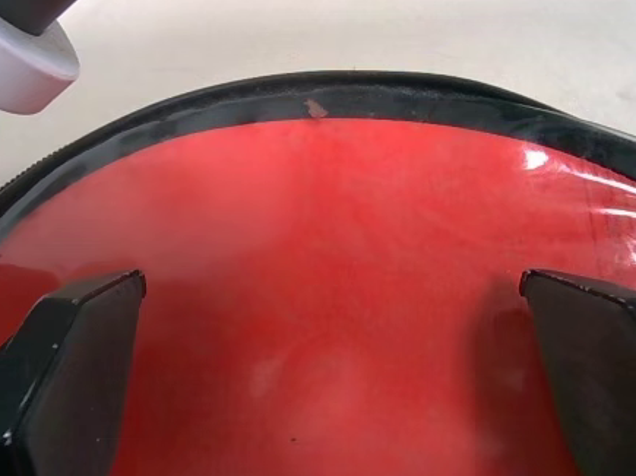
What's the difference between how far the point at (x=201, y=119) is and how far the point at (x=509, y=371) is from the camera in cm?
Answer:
3.5 cm
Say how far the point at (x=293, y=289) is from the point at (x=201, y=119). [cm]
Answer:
5.2 cm
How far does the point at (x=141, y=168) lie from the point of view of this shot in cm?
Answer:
13.0 cm
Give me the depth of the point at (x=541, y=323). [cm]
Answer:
9.8 cm
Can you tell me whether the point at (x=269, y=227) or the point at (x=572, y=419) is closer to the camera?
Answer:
The point at (x=572, y=419)
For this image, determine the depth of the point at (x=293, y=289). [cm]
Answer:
11.2 cm
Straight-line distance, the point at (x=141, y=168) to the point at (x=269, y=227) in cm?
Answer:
3.5 cm
